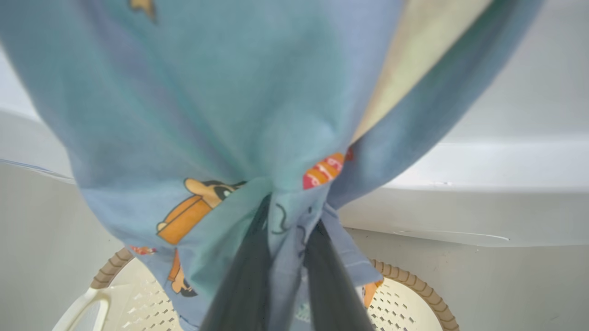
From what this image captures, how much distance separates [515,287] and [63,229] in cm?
61.9

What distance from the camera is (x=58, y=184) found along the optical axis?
316mm

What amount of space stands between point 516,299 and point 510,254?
0.056 m

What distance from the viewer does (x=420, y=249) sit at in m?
0.292

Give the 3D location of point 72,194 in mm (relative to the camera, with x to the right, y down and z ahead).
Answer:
(-327, 47, 313)

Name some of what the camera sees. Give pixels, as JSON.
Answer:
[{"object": "clothes", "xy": [229, 92]}]

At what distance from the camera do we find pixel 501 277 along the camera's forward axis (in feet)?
0.922

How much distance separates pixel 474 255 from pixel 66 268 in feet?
1.790

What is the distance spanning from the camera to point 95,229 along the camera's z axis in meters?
0.297

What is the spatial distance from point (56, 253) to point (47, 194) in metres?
0.093

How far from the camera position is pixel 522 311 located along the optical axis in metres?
0.266

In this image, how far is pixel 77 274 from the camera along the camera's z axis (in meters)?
0.276

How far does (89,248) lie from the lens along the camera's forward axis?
288 mm

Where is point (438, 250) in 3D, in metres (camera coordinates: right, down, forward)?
(0.192, 0.119, 0.292)

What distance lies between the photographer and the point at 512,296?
0.273 metres
